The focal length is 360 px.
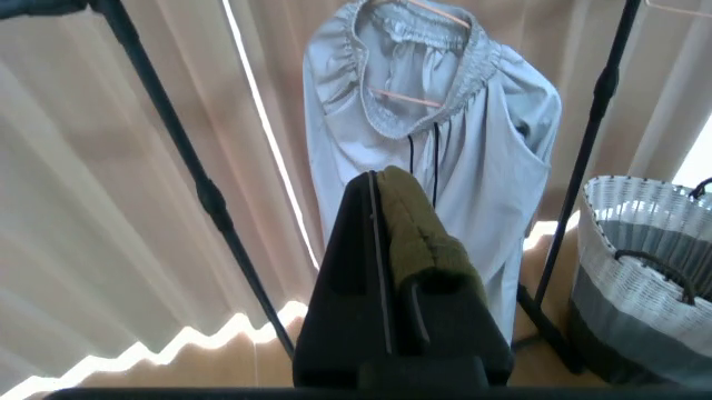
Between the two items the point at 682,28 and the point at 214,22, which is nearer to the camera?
the point at 214,22

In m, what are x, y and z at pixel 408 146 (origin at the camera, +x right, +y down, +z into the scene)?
(0.082, -0.076, 0.526)

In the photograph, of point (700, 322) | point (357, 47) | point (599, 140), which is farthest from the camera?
point (599, 140)

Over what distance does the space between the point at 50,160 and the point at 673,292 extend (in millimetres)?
1209

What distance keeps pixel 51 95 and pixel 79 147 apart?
100 mm

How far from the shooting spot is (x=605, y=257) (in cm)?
76.9

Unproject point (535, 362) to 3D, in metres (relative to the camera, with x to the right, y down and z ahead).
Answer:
(0.526, 0.474, 1.024)

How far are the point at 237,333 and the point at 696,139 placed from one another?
1602 mm

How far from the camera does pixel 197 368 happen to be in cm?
114.9

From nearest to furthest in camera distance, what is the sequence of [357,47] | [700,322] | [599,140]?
[357,47], [700,322], [599,140]

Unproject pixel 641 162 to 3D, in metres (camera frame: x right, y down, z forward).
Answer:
(0.913, -0.111, 1.128)

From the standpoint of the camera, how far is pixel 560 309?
3.629 ft

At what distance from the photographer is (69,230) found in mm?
765

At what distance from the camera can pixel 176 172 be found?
2.428 feet

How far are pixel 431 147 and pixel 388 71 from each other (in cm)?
13.1

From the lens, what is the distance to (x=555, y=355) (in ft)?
3.38

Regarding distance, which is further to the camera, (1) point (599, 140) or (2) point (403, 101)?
(1) point (599, 140)

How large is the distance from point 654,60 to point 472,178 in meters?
0.77

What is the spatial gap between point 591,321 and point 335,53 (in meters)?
0.92

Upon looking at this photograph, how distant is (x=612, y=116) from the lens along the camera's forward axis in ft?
3.18

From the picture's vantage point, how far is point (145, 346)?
1.11m

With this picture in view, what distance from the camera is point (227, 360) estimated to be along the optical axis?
1.16 metres

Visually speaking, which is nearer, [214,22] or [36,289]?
[214,22]
